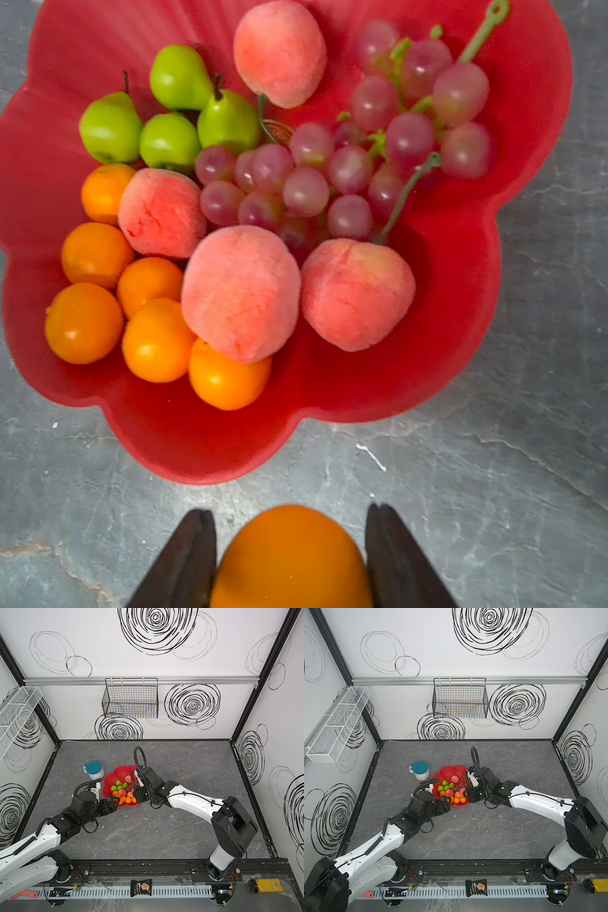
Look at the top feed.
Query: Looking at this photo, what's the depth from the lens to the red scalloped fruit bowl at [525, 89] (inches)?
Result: 6
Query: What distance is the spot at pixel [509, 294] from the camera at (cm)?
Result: 17
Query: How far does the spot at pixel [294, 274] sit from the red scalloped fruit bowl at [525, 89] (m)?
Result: 0.10
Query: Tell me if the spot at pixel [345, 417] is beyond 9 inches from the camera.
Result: nope
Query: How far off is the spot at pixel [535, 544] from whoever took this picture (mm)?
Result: 163
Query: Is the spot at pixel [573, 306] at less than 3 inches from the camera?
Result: nope
